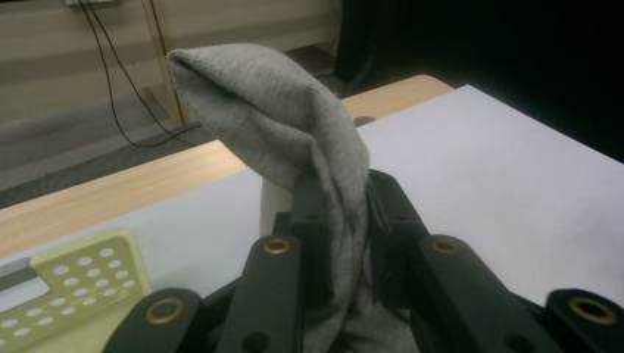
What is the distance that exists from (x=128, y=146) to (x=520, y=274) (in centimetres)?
148.5

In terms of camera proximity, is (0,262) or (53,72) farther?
(53,72)

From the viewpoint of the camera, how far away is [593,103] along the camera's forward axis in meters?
0.789

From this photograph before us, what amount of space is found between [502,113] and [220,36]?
124.9 cm

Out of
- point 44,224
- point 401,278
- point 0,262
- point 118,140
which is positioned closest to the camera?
point 401,278

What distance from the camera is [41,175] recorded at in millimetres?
1234

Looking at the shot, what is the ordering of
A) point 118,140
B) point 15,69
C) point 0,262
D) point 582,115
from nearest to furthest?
point 0,262 < point 582,115 < point 15,69 < point 118,140

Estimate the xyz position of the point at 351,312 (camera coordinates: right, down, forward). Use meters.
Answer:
(0.011, 0.040, 0.093)

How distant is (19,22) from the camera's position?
3.207ft

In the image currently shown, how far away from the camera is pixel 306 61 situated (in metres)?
2.044

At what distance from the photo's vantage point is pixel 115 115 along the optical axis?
1.329 m

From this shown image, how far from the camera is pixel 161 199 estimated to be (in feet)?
1.307

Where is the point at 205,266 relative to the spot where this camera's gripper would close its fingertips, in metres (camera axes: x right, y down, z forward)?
(-0.116, 0.082, 0.203)

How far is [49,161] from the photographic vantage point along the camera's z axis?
1292 millimetres

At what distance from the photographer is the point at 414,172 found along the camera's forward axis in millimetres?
436

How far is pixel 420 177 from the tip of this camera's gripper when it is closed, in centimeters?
34.5

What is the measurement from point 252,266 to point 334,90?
70.24 inches

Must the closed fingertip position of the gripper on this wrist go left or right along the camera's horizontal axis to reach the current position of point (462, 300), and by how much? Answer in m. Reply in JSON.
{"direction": "right", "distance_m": 0.017}

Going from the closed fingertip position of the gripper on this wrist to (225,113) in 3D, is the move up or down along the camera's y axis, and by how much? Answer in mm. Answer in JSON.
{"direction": "up", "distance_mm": 25}

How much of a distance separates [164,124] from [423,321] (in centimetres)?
166.1

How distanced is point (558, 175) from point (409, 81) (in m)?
0.327

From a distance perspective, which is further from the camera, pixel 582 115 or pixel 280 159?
pixel 582 115

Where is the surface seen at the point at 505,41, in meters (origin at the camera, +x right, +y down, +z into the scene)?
(0.596, -0.416, 0.977)

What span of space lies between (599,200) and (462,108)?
0.241 metres

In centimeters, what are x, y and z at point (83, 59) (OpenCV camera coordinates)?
(-81.6, -41.7, 112.7)

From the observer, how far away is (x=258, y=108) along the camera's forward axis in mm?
89

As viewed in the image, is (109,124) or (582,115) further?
(109,124)
